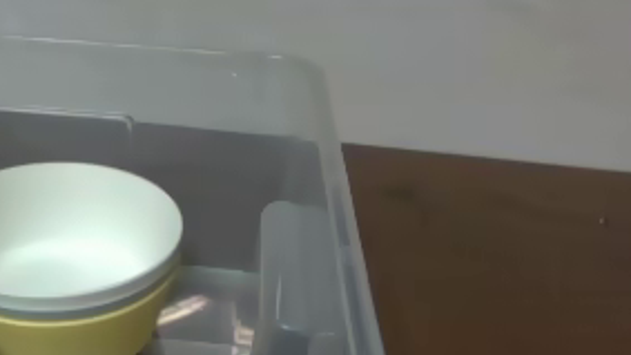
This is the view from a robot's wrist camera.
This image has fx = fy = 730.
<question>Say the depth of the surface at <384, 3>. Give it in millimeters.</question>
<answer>Maybe 560 millimeters.</answer>
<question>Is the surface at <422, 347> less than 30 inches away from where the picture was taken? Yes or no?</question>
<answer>Yes.</answer>
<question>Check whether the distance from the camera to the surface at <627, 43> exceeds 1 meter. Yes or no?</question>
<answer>No.</answer>
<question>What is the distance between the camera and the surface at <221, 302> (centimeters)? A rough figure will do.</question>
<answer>40 centimeters, roughly.</answer>
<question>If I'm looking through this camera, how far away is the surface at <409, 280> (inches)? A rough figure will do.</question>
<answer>About 18 inches from the camera.</answer>
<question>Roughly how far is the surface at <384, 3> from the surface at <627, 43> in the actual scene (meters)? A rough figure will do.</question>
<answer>Estimated: 0.18 meters.</answer>
